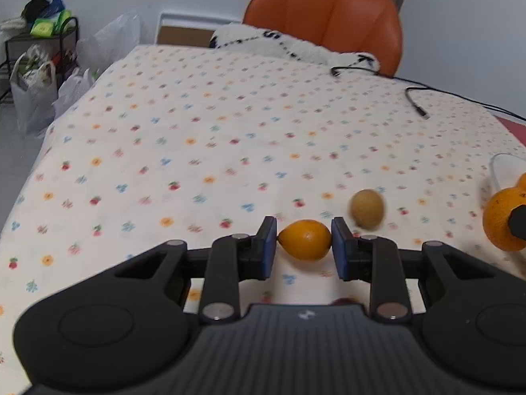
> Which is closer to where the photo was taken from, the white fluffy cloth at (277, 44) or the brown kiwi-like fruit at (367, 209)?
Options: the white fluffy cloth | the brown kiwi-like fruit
the brown kiwi-like fruit
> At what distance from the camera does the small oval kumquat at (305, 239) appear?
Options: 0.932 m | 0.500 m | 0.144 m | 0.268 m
0.144 m
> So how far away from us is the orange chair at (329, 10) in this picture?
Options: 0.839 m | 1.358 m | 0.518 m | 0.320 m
0.839 m
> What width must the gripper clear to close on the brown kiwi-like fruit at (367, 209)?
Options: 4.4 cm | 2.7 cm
2.7 cm
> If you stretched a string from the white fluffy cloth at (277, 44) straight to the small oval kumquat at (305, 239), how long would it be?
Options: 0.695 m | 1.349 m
0.695 m
